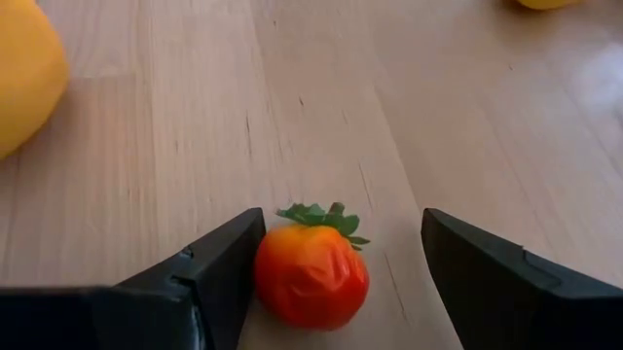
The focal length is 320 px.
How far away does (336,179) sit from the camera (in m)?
0.124

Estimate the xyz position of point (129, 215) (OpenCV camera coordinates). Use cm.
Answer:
(-6.3, 1.4, 11.0)

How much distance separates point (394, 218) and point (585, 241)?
0.078 metres

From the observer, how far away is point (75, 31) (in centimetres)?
13.8

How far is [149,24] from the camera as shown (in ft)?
0.470

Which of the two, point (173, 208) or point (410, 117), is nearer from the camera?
point (173, 208)

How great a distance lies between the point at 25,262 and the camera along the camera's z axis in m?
0.101

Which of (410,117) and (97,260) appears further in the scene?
(410,117)

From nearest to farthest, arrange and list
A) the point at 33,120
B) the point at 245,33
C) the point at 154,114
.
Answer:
the point at 33,120 → the point at 154,114 → the point at 245,33

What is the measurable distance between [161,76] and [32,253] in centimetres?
7.9

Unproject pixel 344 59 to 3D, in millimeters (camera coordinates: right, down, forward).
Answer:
(15, -54, 148)

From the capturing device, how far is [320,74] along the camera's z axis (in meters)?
0.143

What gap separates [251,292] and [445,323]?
0.066m

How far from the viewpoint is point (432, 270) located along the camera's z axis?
102 millimetres

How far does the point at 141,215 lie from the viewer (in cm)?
11.0

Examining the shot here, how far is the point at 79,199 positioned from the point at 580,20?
26.1 centimetres

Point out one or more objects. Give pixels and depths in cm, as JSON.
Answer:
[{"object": "small red-orange tomato", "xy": [311, 275], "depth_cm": 8.1}]

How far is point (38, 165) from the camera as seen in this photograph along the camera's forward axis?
0.113 m
